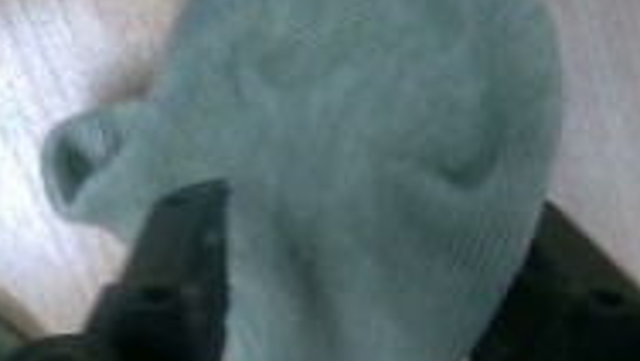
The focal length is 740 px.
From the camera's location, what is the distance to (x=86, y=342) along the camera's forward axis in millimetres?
70

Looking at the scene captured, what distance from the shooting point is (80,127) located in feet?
0.424

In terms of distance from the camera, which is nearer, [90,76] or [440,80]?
[440,80]

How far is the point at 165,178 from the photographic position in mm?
116

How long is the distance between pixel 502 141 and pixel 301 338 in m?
0.038

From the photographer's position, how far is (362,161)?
0.098m

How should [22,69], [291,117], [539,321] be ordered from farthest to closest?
[22,69], [291,117], [539,321]

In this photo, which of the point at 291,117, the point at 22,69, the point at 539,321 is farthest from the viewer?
the point at 22,69

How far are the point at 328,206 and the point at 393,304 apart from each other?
0.016m

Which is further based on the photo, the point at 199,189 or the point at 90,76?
the point at 90,76

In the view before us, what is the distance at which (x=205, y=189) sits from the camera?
100 millimetres

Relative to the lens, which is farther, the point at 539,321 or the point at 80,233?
the point at 80,233

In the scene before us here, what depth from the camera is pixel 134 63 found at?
0.425ft

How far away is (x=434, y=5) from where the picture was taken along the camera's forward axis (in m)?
0.100

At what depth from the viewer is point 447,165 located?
96mm

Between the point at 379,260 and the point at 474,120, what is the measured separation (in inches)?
0.85

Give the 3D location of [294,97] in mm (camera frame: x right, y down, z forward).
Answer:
(-4, -12, 107)

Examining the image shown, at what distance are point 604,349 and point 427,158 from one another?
32 millimetres

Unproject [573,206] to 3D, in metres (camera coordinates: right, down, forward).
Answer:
(0.051, 0.005, 0.153)

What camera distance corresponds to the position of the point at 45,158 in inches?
5.27

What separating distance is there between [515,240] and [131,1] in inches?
3.17

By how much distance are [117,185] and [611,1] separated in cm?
9.6

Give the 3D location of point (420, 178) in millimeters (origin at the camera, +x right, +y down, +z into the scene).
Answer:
(12, 0, 93)
